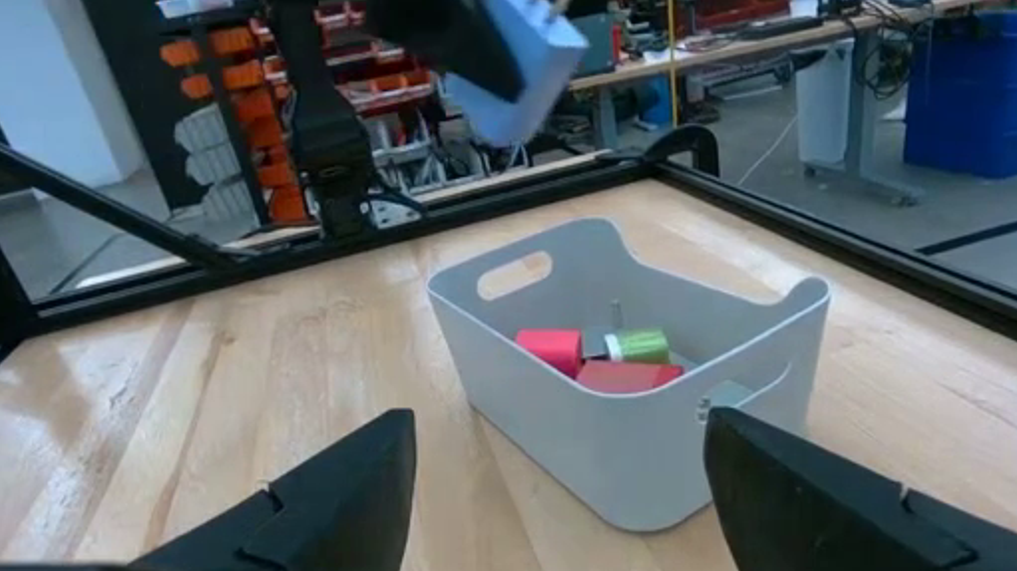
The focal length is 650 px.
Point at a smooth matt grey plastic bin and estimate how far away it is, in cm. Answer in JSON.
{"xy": [615, 442], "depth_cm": 25.8}
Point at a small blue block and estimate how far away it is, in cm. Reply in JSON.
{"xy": [544, 40], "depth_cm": 26.5}
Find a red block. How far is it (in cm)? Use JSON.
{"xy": [554, 343], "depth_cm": 39.0}
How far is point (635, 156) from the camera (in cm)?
78.2
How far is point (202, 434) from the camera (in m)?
0.441
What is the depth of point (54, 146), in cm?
472.2
